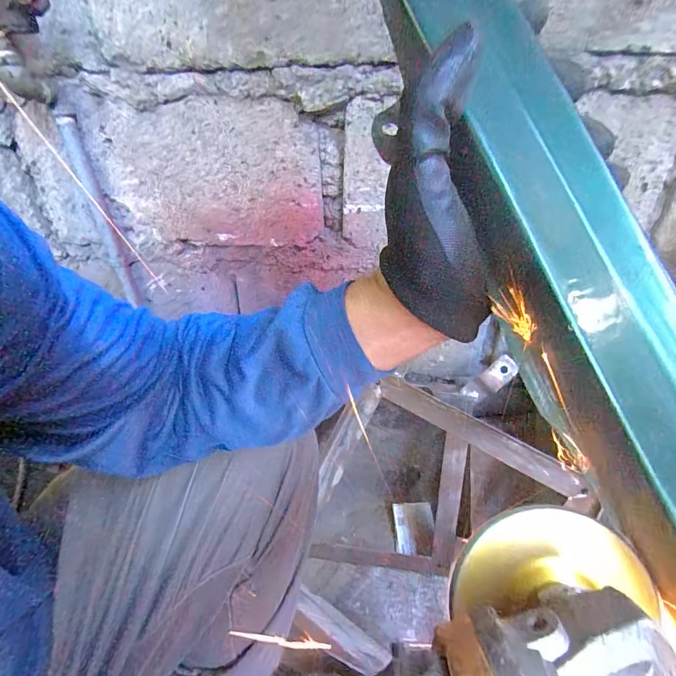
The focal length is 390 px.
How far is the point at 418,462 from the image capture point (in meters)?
0.809

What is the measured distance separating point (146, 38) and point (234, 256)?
0.891 ft

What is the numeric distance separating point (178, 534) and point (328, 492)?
12.67 inches

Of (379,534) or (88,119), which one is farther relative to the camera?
(379,534)

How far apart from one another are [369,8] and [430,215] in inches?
14.67

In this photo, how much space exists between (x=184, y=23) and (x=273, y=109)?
12.3cm

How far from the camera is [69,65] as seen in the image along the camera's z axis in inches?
18.68

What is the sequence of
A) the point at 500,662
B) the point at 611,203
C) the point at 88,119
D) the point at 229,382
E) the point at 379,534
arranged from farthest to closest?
the point at 379,534 > the point at 88,119 > the point at 229,382 > the point at 611,203 > the point at 500,662

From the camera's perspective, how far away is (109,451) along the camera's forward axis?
310 millimetres

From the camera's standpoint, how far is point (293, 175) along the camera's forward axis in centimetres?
52.1

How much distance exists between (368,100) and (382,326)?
357mm

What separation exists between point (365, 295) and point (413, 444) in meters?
0.600

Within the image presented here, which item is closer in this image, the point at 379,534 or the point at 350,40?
the point at 350,40

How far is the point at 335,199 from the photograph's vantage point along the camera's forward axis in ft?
1.811

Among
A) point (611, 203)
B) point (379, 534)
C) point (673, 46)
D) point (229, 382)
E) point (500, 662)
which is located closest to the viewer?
point (500, 662)

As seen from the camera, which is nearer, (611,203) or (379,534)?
(611,203)

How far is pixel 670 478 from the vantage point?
17.6 cm

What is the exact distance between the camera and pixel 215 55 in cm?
44.8

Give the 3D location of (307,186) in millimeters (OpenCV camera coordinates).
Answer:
(-42, -206, 529)

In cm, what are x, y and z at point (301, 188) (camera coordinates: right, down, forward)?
(-4.9, -20.5, 53.0)

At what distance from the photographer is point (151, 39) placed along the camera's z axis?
17.46 inches

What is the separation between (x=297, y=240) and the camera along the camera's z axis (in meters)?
0.570

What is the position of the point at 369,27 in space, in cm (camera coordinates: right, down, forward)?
(3.4, -34.2, 42.7)
